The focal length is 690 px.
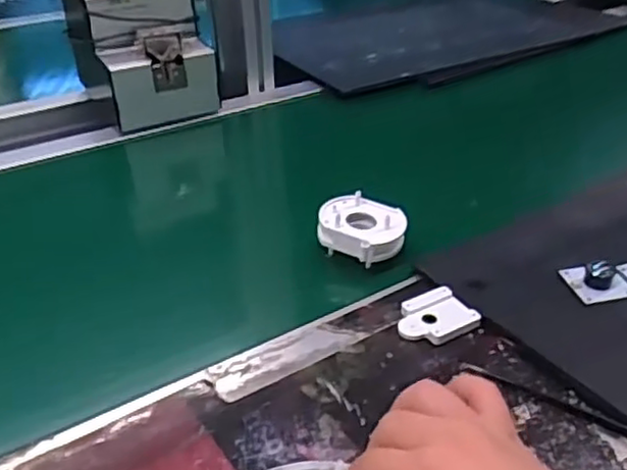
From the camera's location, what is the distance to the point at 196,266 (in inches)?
39.12

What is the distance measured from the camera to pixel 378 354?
47.1 cm

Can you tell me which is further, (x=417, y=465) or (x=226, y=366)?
(x=226, y=366)

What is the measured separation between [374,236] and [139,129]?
0.381 meters

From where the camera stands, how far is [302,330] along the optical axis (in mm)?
496

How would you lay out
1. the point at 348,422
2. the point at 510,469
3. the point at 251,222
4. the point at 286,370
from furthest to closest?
the point at 251,222 → the point at 286,370 → the point at 348,422 → the point at 510,469

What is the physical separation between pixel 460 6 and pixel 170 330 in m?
0.772

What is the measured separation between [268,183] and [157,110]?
22.6cm

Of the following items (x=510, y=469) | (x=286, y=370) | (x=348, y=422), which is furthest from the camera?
(x=286, y=370)

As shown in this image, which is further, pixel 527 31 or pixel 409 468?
pixel 527 31

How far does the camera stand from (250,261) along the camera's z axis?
104.6 centimetres

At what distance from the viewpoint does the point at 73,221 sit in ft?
2.642

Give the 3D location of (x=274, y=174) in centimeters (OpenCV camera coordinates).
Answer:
(-5.5, -8.5, 98.0)

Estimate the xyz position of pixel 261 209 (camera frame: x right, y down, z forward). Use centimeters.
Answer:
(-7.5, -3.7, 100.9)

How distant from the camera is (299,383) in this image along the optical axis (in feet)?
1.483

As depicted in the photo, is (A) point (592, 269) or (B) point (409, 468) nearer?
(B) point (409, 468)

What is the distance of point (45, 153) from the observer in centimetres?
79.4

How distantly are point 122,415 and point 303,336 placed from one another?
0.425ft

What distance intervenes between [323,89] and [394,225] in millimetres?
419

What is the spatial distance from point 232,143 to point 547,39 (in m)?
0.513

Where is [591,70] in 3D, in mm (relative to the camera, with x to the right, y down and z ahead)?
(392, -232, 947)

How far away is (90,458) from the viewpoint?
40.9 centimetres

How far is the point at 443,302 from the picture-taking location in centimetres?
50.6
